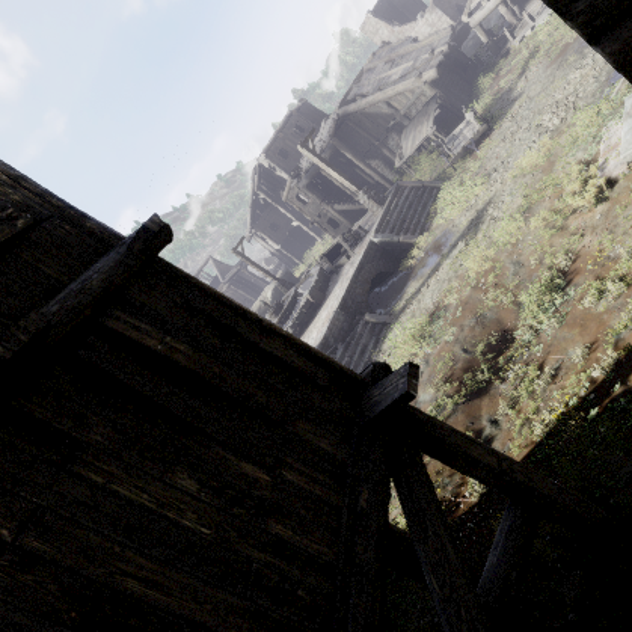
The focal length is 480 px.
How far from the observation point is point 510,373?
10.8 m

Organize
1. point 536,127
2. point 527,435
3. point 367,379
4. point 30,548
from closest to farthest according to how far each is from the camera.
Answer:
point 30,548
point 367,379
point 527,435
point 536,127

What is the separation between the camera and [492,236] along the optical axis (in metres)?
14.7

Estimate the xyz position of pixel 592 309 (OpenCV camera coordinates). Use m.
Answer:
(5.41, -0.10, 9.80)

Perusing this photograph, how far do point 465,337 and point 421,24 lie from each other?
1594 inches

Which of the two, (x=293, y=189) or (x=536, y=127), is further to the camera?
(x=293, y=189)

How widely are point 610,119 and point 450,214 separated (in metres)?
6.44

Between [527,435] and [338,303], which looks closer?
[527,435]

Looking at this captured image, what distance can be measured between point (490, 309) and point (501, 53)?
19.7 meters

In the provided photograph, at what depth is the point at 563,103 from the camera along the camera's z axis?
53.2ft

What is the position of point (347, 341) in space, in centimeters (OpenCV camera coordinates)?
(113, 96, 1760)

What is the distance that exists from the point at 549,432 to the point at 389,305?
34.8 feet

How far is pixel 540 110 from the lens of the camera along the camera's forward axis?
17.5 metres

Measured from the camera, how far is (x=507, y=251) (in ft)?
44.5

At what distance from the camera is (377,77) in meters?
30.6

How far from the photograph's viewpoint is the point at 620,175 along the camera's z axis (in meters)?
11.2

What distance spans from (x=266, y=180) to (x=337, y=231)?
16371 mm

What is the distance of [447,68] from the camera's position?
28431 mm

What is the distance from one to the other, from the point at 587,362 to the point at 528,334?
2382 mm

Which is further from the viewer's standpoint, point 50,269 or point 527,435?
point 527,435

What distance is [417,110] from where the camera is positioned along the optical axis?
28.5 meters

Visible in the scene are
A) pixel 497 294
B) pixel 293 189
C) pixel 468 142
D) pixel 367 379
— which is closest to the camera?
pixel 367 379

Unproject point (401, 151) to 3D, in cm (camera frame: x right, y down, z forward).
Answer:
(491, -941, 2858)
